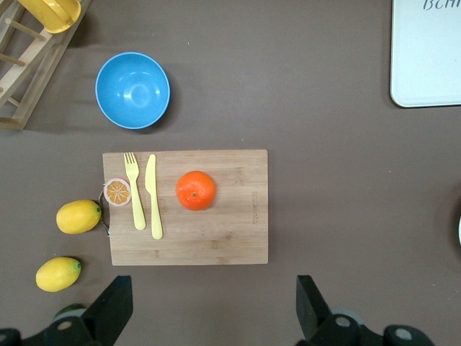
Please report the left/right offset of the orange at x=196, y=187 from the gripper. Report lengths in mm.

Left by 56 mm

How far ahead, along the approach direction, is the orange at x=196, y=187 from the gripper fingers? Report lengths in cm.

About 34.5 cm

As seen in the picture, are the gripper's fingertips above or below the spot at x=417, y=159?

Below

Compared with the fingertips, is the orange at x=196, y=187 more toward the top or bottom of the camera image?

Top

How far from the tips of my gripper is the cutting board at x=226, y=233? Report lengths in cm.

About 41.3 cm

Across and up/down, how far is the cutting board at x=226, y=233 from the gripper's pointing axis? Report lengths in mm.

Left by 3 mm / down by 92 mm

